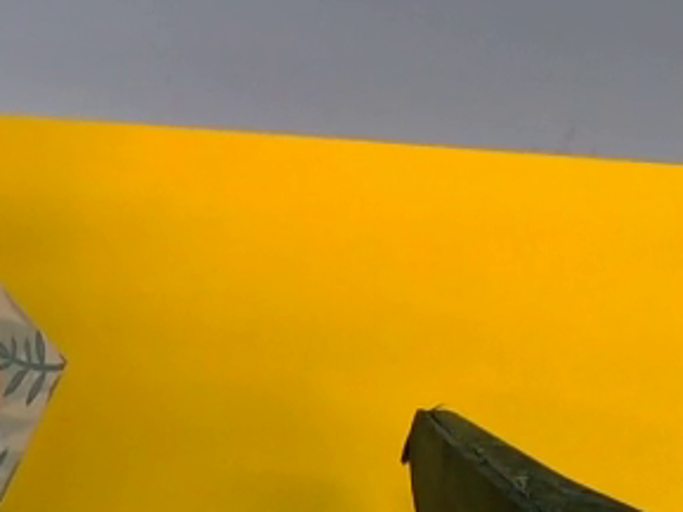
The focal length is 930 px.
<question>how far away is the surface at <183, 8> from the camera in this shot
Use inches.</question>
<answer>15.1in or so.</answer>
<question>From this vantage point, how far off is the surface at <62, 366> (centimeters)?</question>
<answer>18.1cm or so.</answer>
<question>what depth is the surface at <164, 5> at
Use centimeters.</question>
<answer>Depth: 38.2cm.</answer>
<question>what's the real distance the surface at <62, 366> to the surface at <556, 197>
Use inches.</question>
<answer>Somewhere around 4.7in.</answer>
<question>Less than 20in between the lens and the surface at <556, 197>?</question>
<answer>yes</answer>
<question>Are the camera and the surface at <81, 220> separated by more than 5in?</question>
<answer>yes</answer>
